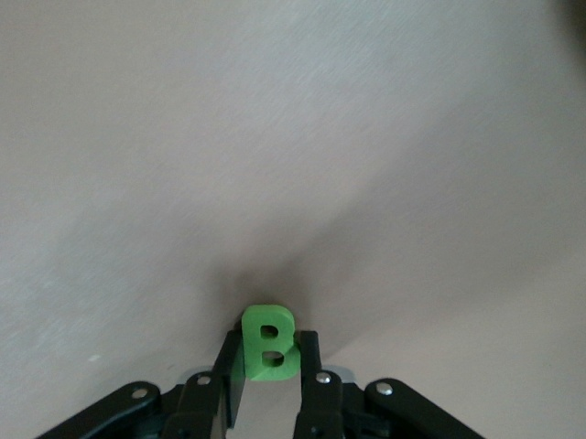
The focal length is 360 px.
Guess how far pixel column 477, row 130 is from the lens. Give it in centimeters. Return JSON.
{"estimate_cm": 15.6}
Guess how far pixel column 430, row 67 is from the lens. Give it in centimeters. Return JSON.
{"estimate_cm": 15.1}
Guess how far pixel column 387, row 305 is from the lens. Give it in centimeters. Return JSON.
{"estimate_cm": 16.5}
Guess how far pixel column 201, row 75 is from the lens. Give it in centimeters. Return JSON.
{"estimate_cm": 14.4}
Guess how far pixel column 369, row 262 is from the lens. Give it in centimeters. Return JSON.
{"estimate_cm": 16.1}
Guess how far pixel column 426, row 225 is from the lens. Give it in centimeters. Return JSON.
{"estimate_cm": 16.0}
